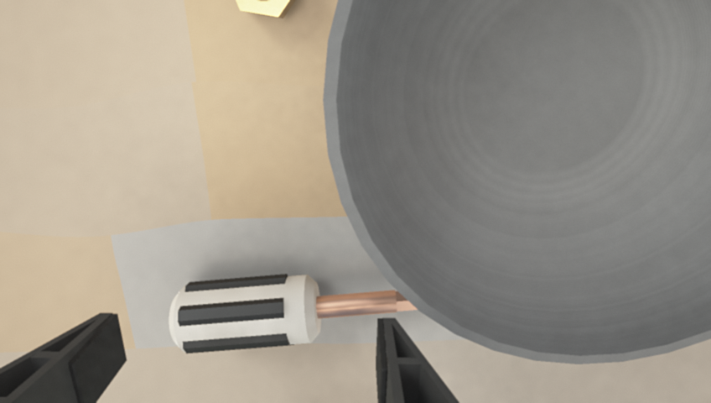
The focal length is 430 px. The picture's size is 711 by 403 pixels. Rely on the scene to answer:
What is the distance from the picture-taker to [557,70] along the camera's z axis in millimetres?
139

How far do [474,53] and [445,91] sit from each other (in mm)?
14

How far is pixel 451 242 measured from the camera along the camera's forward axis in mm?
141

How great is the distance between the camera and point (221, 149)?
15.1cm

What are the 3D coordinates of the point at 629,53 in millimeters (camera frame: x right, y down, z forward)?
(87, -47, 137)

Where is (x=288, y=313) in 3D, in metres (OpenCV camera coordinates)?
(-0.023, 0.038, 0.147)

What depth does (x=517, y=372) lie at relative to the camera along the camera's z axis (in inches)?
7.31

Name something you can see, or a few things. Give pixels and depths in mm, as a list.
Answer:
- bowl (531,167): 150 mm
- screwdriver (264,311): 146 mm

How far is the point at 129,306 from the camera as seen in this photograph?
17.3cm

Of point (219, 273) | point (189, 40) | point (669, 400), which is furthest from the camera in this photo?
point (669, 400)

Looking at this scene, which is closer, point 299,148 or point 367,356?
point 299,148

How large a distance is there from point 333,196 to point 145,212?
7.0 cm

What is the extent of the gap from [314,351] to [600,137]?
0.446 ft

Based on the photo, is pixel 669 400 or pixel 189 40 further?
pixel 669 400

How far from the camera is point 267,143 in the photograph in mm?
150

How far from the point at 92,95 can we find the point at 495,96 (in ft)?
0.441

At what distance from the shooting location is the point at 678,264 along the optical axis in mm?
136

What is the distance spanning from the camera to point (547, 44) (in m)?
0.136
